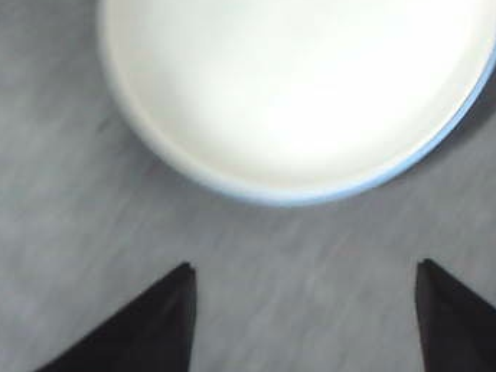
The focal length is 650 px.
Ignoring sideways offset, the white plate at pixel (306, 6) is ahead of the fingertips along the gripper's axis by 23.7 cm.
